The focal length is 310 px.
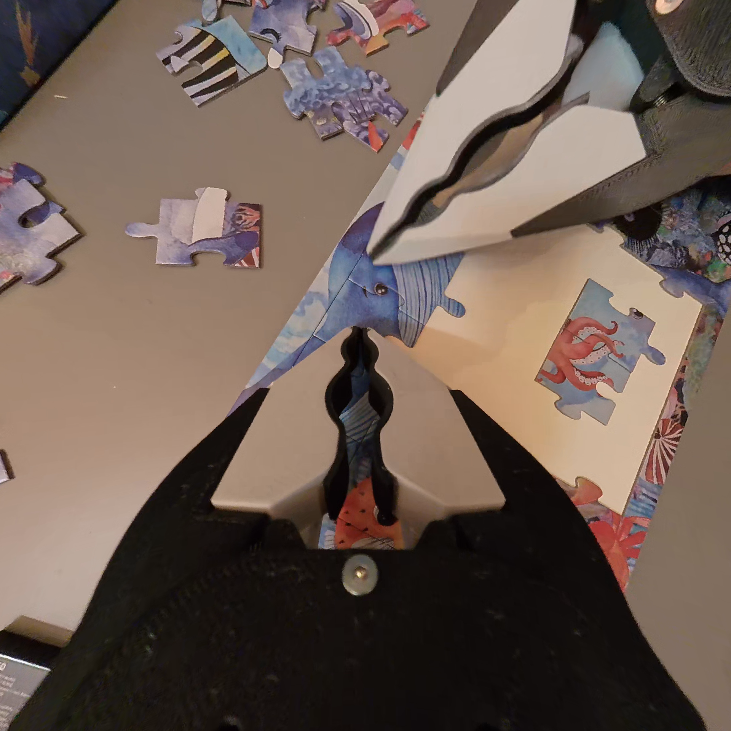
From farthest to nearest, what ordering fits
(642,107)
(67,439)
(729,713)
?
(729,713) → (67,439) → (642,107)

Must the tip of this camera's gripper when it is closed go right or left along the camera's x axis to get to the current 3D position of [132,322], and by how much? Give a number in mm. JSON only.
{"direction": "left", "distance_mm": 108}

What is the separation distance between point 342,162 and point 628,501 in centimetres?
23.8

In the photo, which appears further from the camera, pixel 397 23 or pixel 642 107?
pixel 397 23

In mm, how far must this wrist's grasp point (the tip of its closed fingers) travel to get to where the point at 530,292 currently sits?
97

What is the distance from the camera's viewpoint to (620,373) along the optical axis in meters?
0.172

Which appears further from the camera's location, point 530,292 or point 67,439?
point 530,292

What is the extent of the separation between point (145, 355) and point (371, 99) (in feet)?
0.591

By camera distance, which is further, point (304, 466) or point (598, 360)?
point (598, 360)

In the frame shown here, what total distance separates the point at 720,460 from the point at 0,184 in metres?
0.393

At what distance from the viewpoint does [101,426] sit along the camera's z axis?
0.444ft

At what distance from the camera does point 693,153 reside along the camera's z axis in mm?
89

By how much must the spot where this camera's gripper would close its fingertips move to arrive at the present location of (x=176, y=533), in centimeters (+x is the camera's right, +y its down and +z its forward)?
(-3.7, 4.7, -9.3)

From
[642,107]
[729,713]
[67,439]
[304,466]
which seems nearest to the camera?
[304,466]

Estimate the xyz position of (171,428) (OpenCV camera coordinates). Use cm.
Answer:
(-8.8, 2.8, 13.9)

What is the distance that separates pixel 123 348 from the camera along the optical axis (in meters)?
0.140

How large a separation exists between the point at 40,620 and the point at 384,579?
16.8 centimetres

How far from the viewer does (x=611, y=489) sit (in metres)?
0.163

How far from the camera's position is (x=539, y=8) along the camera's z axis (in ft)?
0.302

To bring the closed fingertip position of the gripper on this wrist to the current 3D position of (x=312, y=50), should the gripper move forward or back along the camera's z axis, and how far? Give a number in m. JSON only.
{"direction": "forward", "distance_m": 0.019}

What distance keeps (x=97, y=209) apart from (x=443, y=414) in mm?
183

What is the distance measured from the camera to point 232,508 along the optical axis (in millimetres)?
64

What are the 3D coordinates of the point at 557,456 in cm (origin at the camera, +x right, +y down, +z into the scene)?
(10.1, 4.8, 16.2)

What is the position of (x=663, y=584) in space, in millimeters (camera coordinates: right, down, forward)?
(156, 115, 161)

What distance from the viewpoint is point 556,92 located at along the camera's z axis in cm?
10.3

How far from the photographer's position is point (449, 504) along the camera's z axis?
65 mm

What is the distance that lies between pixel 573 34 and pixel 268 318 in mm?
151
